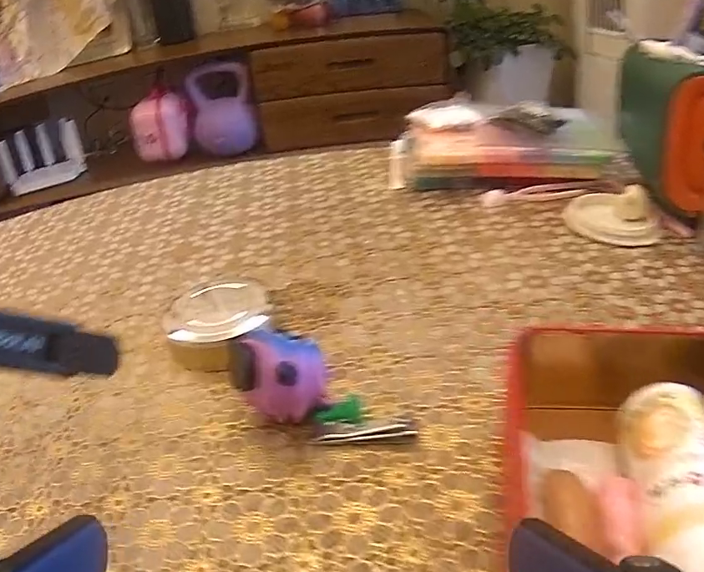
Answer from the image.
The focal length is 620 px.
Query: depth of the spot at pixel <471, 34>
Result: 154.3 centimeters
Query: depth of the spot at pixel <291, 159>
Result: 69.8 centimeters
Query: depth of the spot at pixel <586, 504>
Result: 24.0 centimeters
Query: depth of the spot at pixel <434, 4>
Result: 171.9 centimeters
Query: depth of the spot at pixel <42, 387>
Result: 38.6 centimeters
